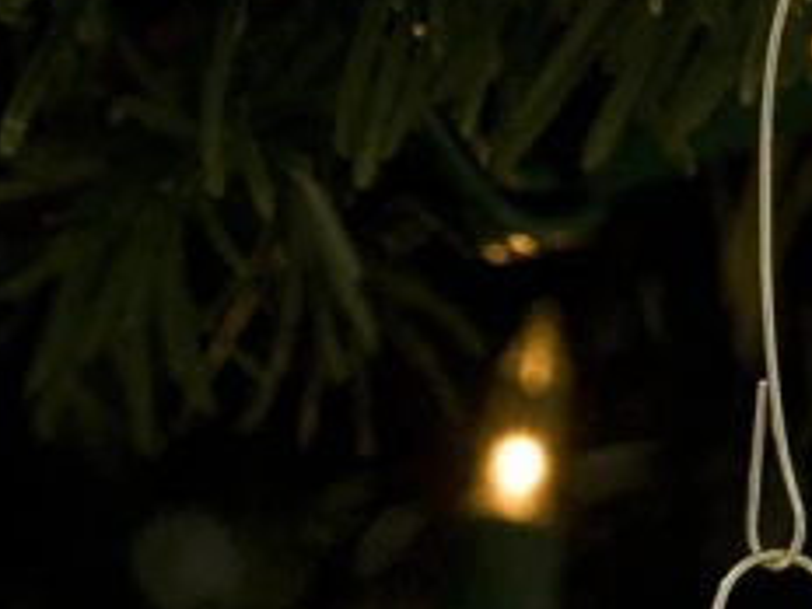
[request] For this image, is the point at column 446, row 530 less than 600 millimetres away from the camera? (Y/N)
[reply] Y
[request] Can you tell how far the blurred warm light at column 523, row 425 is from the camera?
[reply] 384 millimetres
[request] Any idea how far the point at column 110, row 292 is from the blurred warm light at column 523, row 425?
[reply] 47 millimetres
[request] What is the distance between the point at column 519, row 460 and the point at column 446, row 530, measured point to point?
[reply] 9 millimetres
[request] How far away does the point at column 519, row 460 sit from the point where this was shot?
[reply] 381 millimetres
